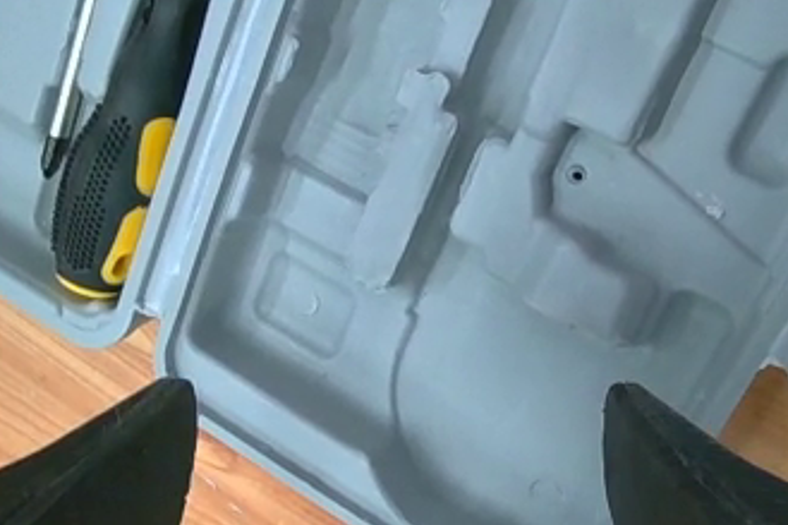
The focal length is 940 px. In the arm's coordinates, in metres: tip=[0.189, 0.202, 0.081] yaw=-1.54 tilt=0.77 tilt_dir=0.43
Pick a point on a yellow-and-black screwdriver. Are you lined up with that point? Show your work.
Yellow-and-black screwdriver: pixel (111, 176)
Spot straight below the gripper: (510, 326)
Error right in the picture: about -0.088 m
Error up in the picture: about 0.033 m
Picture right, in the arm's axes = (cos(yaw), sin(yaw)) = (cos(-1.54), sin(-1.54)) = (0.031, -1.000)
Picture up, in the arm's axes = (-sin(yaw), cos(yaw)) = (1.000, 0.031)
Move = error right * picture right + error up * picture up = -0.088 * (0.031, -1.000) + 0.033 * (1.000, 0.031) = (0.030, 0.089) m
Goal = tip + move = (0.189, 0.202) + (0.030, 0.089) = (0.219, 0.291) m
Distance to move = sqrt(0.030^2 + 0.089^2) = 0.094 m
Lined up (within 0.02 m)? 0.094 >= 0.02, so no
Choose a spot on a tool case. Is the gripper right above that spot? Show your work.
Tool case: pixel (595, 1)
Spot straight below the gripper: (510, 326)
Error right in the picture: about 0.020 m
Error up in the picture: about 0.067 m
Picture right, in the arm's axes = (cos(yaw), sin(yaw)) = (cos(-1.54), sin(-1.54)) = (0.031, -1.000)
Picture up, in the arm's axes = (-sin(yaw), cos(yaw)) = (1.000, 0.031)
Move = error right * picture right + error up * picture up = 0.020 * (0.031, -1.000) + 0.067 * (1.000, 0.031) = (0.068, -0.018) m
Goal = tip + move = (0.189, 0.202) + (0.068, -0.018) = (0.257, 0.184) m
Distance to move = sqrt(0.068^2 + (-0.018)^2) = 0.070 m
Lined up (within 0.02 m)? 0.070 >= 0.02, so no
